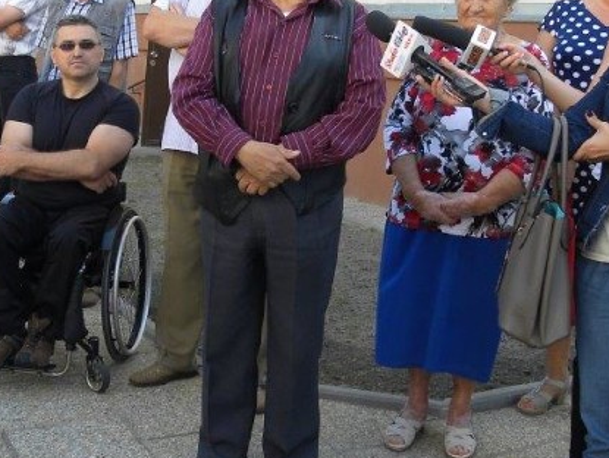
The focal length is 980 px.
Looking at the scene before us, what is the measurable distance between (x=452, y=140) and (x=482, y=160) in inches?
5.2

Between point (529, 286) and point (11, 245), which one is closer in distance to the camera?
point (529, 286)

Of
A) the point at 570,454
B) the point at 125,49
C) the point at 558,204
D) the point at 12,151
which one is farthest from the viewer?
the point at 125,49

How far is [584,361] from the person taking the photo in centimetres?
281

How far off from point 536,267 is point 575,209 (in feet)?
2.68

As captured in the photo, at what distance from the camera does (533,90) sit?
3493mm

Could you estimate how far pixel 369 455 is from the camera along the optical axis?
3789 mm

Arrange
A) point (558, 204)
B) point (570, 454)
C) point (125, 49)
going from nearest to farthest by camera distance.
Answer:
point (558, 204), point (570, 454), point (125, 49)

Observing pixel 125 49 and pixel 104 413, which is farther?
pixel 125 49

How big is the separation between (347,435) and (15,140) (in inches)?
77.4

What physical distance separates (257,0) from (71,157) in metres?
1.42

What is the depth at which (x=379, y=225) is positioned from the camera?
8584mm

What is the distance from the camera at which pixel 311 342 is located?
10.7 feet

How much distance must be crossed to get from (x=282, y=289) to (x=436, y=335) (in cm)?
79

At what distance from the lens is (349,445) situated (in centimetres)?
387

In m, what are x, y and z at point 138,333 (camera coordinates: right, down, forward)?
(-0.82, 0.52, 4.82)

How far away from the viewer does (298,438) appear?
10.8ft

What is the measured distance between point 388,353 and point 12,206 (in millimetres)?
1742

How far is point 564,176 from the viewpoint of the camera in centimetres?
283

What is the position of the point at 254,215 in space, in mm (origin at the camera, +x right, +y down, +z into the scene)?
(-163, -46, 3165)

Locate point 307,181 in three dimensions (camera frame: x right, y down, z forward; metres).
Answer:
(0.01, -0.15, 3.16)

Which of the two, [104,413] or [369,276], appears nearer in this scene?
[104,413]

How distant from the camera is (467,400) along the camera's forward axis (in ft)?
12.8
